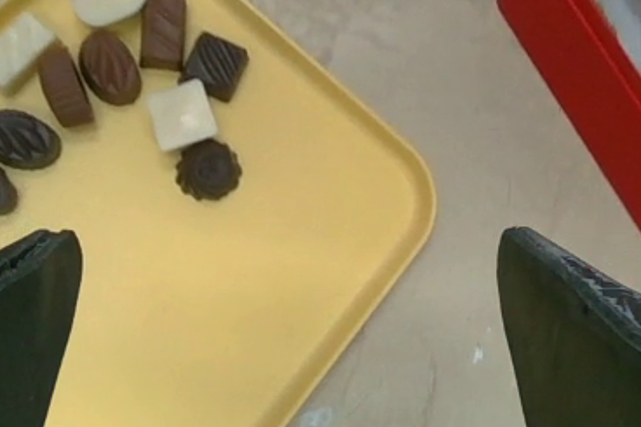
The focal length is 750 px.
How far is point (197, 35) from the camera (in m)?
0.355
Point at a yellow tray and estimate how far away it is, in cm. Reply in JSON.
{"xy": [272, 286], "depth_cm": 34.6}
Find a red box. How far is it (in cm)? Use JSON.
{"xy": [620, 129], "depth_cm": 37.2}
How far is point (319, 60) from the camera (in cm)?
37.9
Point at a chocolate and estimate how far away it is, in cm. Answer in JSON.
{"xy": [80, 103], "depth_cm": 32.6}
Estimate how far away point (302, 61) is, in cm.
36.6
